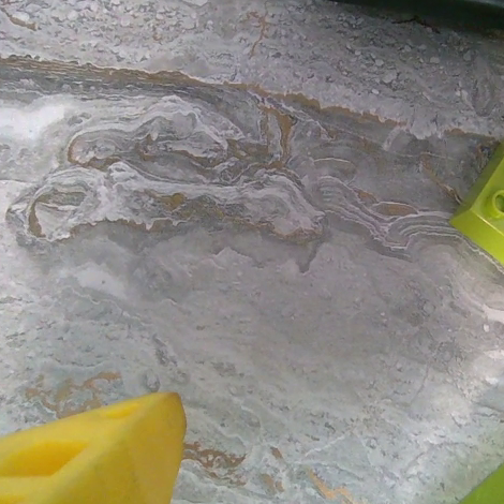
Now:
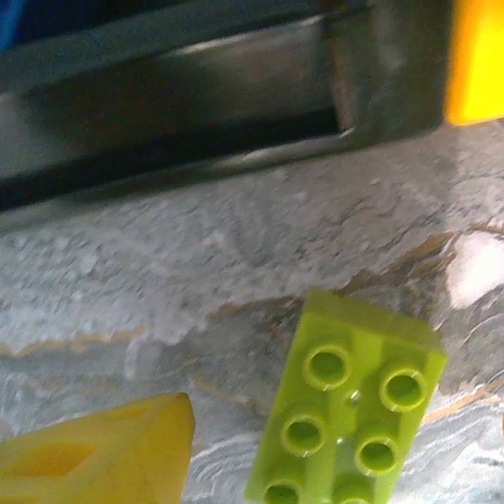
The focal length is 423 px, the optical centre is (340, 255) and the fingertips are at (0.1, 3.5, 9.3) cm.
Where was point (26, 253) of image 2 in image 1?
[356, 59]
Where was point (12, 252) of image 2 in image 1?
[349, 56]
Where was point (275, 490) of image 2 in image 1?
[500, 198]
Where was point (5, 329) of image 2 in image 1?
[324, 92]
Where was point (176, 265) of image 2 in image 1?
[437, 98]
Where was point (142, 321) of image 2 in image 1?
[406, 119]
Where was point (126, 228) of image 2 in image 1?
[417, 70]
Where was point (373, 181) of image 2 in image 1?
out of view
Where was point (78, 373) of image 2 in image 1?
[354, 134]
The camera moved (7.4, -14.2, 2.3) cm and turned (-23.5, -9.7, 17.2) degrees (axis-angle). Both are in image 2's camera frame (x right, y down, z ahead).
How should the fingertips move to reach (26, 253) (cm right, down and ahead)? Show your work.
In image 1: (356, 59)
Lens distortion: small
Without the rotation = (356, 59) rotated by (23.5, 9.7, -17.2) degrees = (333, -229)
Shift in y = -229 - 253 = -482 px
Pixels from centre = -229 - 255 = -484 px
Depth = (focal length * move down - pixels from centre * move ahead) / shift = (423 * (-14.2) - (-484) * 2.3) / (-482) = (-6006.6 - (-1113.2)) / (-482) = -4893.4 / (-482) = 10.2 cm
Right of the camera = (x - centre x) * depth / focal length = (26 - 340) * 10.2 / 423 = -7.6 cm
Down from the camera = (y - centre y) * depth / focal length = (253 - 255) * 10.2 / 423 = 0.0 cm
Offset = (right, down, depth) - fingertips = (-7.6, 0.0, 10.2) - (0.1, 3.5, 9.3) = (-7.7, -3.5, 0.9) cm
Between the fingers? no
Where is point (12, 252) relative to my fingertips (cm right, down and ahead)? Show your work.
In image 1: (349, 56)
Lens distortion: small
Without the rotation = (349, 56) rotated by (23.5, 9.7, -17.2) degrees = (323, -229)
Shift in y = -229 - 252 = -481 px
Pixels from centre = -229 - 255 = -484 px
Depth = (focal length * move down - pixels from centre * move ahead) / shift = (423 * (-14.2) - (-484) * 2.3) / (-481) = (-6006.6 - (-1113.2)) / (-481) = -4893.4 / (-481) = 10.2 cm
Right of the camera: about -8.1 cm
Down from the camera: about -0.1 cm
Offset = (right, down, depth) - fingertips = (-8.1, -0.1, 10.2) - (0.1, 3.5, 9.3) = (-8.2, -3.6, 0.9) cm
Between the fingers? no
